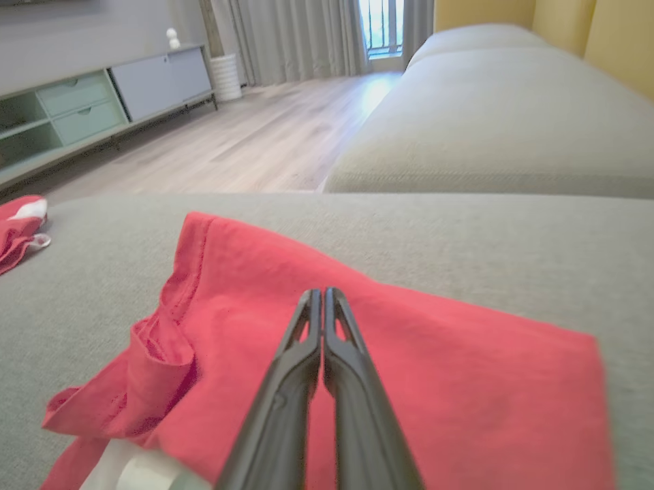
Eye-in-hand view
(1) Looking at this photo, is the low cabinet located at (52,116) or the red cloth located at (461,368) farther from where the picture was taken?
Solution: the low cabinet
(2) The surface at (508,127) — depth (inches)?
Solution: 20.4 in
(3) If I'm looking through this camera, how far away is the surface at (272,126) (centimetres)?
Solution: 218.9 cm
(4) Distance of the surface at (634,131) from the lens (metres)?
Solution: 0.472 m
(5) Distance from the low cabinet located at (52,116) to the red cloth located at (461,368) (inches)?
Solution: 89.2 in
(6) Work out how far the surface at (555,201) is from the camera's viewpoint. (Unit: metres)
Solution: 0.313 m
